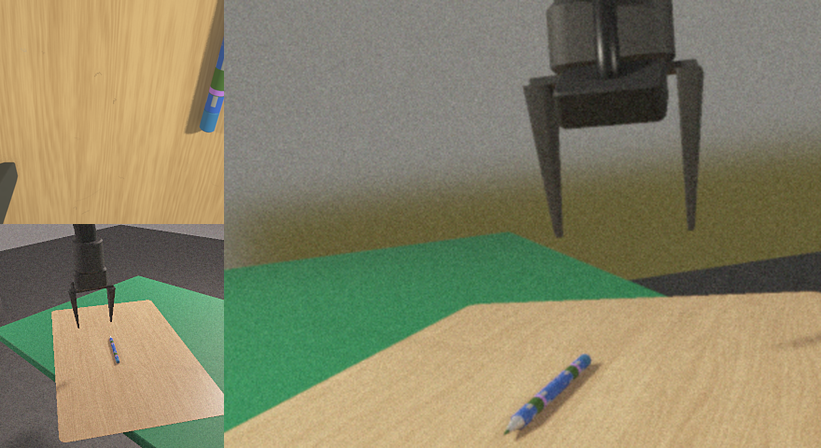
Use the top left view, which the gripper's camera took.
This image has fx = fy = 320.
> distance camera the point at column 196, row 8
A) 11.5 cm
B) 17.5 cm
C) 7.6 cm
B
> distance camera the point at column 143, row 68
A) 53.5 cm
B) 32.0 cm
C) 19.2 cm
C
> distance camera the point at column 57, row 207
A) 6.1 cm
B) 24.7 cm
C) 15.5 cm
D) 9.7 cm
B
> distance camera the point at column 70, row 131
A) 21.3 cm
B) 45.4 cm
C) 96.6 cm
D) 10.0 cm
A
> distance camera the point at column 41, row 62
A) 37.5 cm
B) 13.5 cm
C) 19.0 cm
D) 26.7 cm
C
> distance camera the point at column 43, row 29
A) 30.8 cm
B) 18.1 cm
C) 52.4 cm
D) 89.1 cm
B
